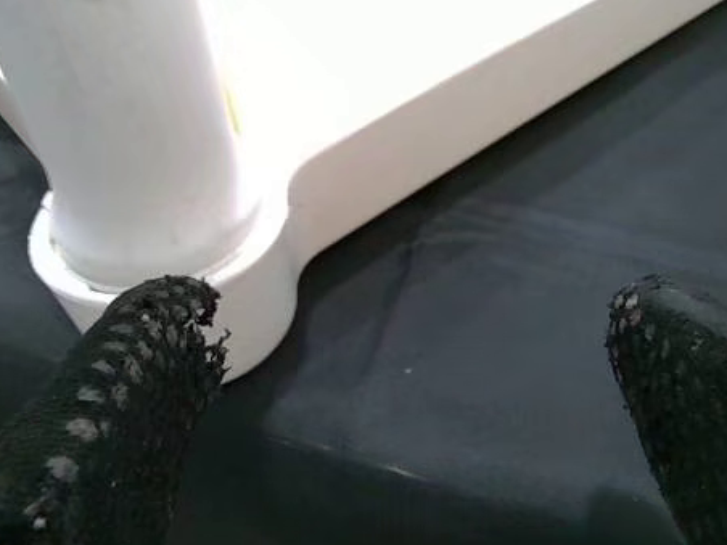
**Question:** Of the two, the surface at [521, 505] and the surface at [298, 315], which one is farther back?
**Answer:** the surface at [298, 315]

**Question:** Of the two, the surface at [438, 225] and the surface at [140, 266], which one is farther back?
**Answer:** the surface at [438, 225]

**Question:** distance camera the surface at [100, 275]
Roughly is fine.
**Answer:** 0.12 m

